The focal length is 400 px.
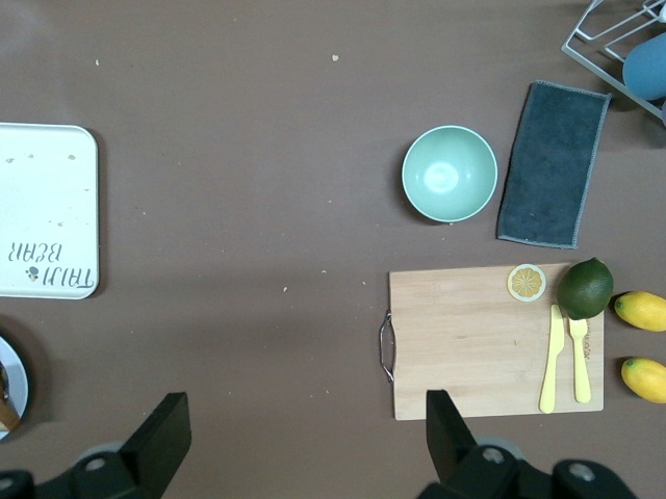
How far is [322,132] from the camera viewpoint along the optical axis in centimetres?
60.7

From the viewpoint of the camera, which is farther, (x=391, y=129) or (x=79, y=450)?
(x=79, y=450)

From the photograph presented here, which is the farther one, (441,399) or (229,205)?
(229,205)

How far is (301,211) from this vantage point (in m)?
0.617

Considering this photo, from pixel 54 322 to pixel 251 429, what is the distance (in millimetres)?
358

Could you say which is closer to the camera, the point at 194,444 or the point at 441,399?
the point at 441,399

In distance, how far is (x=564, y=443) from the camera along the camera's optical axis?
641 millimetres

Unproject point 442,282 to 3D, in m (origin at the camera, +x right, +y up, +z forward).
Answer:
(0.163, -0.047, 0.611)

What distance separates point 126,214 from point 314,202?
0.293 metres

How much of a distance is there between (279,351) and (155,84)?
45.1 centimetres

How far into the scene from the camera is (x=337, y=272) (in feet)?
2.049

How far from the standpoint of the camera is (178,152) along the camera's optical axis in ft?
2.006

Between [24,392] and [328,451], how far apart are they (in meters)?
0.483

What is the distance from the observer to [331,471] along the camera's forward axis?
0.652 m

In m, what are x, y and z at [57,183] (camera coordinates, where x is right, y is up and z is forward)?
(-0.428, 0.104, 0.615)

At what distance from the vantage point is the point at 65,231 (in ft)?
2.036

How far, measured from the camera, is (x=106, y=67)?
23.69 inches

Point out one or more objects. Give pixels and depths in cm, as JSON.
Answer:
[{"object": "cutting board", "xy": [489, 337], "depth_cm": 61.7}]
